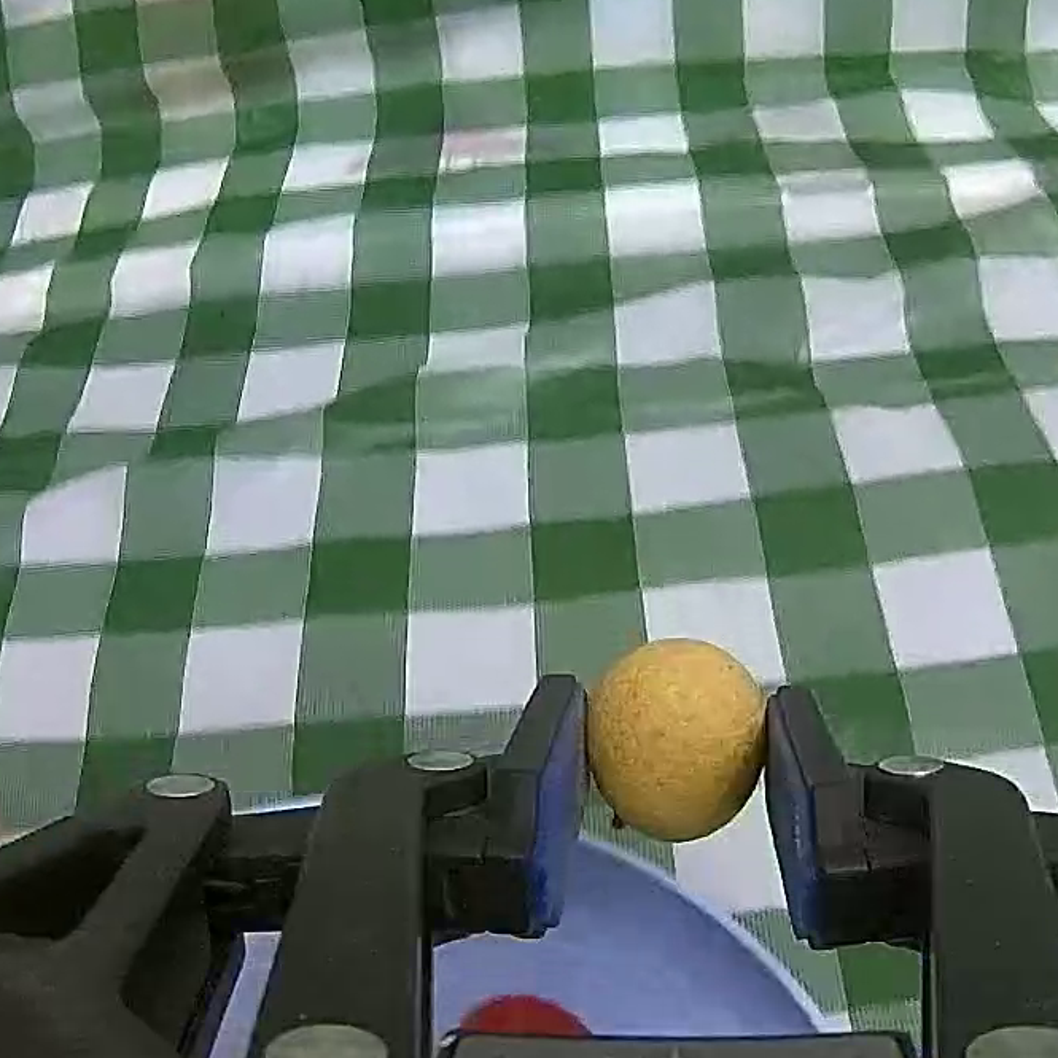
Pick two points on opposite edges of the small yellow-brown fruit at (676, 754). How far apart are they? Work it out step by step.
True size ≈ 2.4 cm
Opposite edges: (676, 638), (676, 842)
Size in pixels = 842 − 638 = 204 px
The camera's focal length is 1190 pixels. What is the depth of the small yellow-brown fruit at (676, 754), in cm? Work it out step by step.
Distance from the camera = focal length × true size / size in pixels = 1190 × 2.4 / 204 = 14.0 cm
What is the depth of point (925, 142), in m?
0.45
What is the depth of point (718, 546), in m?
0.32
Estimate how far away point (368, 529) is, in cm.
32.2
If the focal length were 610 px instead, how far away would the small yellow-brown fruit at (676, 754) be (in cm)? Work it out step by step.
Distance from the camera = focal length × true size / size in pixels = 610 × 2.4 / 204 = 7.2 cm
